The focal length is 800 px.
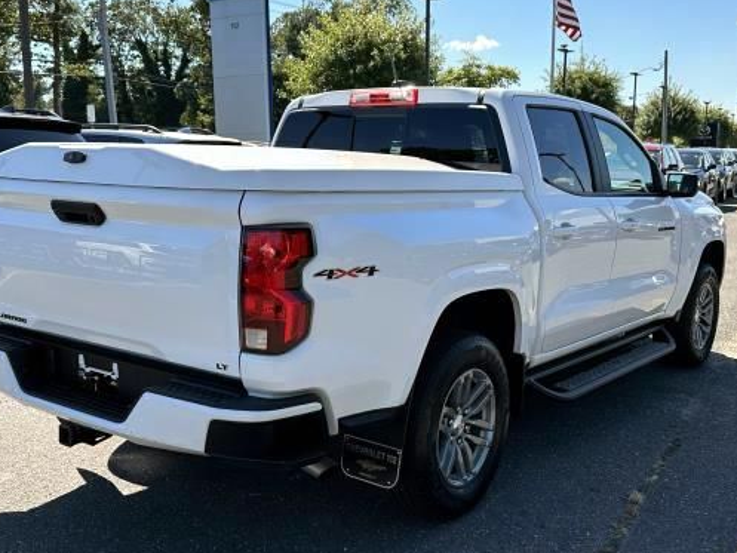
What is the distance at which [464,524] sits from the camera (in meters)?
3.67

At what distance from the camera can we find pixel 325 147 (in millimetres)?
4885

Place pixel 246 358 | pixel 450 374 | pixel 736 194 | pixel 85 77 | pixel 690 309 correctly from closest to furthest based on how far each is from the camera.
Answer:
pixel 246 358, pixel 450 374, pixel 690 309, pixel 736 194, pixel 85 77

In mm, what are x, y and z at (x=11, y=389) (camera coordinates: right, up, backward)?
(-1532, -483, -3416)

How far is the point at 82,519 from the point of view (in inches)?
142

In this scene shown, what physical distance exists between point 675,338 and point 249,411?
176 inches

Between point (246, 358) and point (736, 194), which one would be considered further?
point (736, 194)

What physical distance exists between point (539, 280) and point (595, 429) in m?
1.39

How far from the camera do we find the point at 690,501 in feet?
12.9

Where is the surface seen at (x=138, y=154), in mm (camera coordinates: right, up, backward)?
(-850, 450, -2957)

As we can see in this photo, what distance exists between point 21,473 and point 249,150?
80.5 inches

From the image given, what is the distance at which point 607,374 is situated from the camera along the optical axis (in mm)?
4693

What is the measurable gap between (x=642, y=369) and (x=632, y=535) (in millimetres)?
2947

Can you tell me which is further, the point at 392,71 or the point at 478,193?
the point at 392,71

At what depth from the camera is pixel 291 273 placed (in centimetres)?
272

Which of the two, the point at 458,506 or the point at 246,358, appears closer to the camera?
the point at 246,358

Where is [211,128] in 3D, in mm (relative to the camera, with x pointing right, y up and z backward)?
(-11501, 10848, -58575)

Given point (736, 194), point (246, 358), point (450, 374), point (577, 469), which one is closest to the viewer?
point (246, 358)

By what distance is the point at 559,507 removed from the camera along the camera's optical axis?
3.86 meters

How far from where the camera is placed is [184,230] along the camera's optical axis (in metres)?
2.84

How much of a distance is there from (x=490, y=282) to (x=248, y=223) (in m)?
1.34

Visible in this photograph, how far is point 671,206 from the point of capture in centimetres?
566

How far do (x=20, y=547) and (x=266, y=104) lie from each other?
15.7 meters
